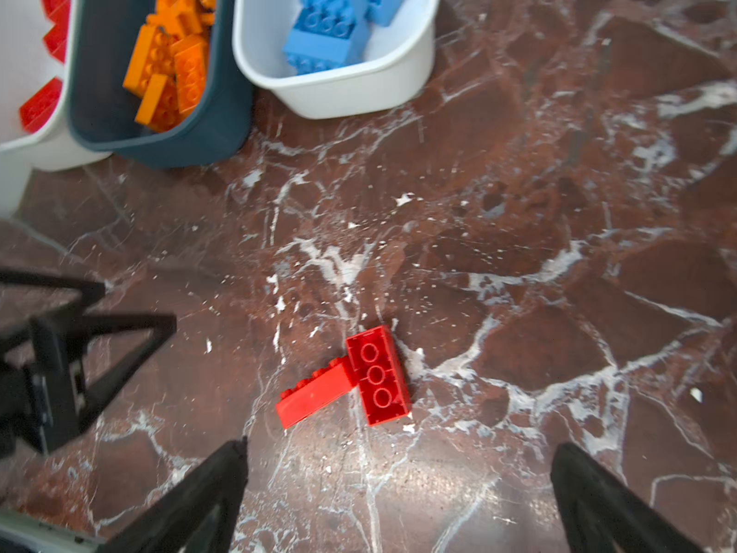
Right or left — which way should the gripper go to back away from the red lego located at column 377, row 367?
Answer: Right.
Is the orange brick located at column 159, row 110 to the left or right of the red lego located at column 377, row 367 in the image?
Answer: Left.
Which way along the image's horizontal axis does the orange brick located at column 159, row 110 need to go to meet the white tub located at column 374, row 85? Reply with left or right.
Answer: Right.
For moving the orange brick located at column 159, row 110 to the red lego located at column 377, row 367, state the direction in the image: up or down.
Answer: Down.
Is the gripper's fingertip position past the white tub located at column 374, row 85 after moving 0.4 m forward?
Answer: Yes.
